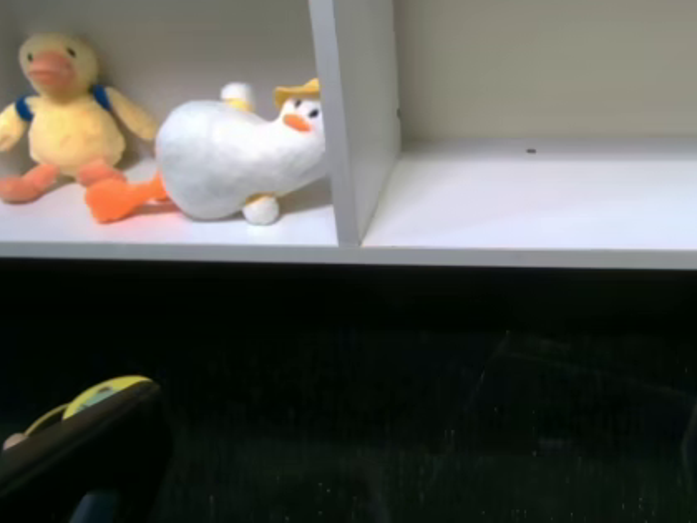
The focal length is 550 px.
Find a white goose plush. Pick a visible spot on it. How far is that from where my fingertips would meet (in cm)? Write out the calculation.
Where the fingertips would meet: at (430, 396), depth ~ 9.9 cm
White goose plush: at (241, 156), depth ~ 32.7 cm
Forward = object depth - fingertip depth = 32.7 - 9.9 = 22.8 cm
Right of the fingertips ~ -11.3 cm
Down from the fingertips ~ -7.4 cm
Total distance = sqrt(forward**2 + right**2 + down**2) = sqrt(22.8**2 + (-11.3)**2 + (-7.4)**2) = 26.5 cm
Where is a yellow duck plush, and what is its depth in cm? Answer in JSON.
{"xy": [58, 113], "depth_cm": 39.5}
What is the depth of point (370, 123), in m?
0.359
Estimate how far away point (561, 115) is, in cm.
46.3
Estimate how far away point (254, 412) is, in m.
0.337
